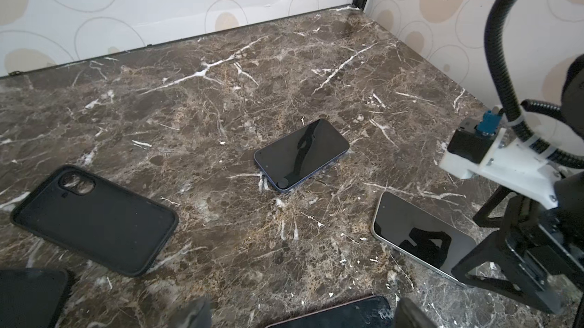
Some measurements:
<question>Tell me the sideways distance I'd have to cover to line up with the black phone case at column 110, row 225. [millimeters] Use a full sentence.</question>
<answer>Compared with the fingertips, the black phone case at column 110, row 225 sits off to the side by 208mm to the left.</answer>
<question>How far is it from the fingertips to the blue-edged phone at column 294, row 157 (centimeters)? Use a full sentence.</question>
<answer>Distance from the claw tips to the blue-edged phone at column 294, row 157 is estimated at 26.1cm.</answer>
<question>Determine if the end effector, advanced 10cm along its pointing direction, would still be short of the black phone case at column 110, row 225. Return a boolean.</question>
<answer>true</answer>
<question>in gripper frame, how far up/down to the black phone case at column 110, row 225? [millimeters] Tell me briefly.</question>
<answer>The gripper should go 72mm down.</answer>
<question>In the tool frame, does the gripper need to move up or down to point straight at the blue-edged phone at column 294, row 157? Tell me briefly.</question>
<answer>It's down.</answer>
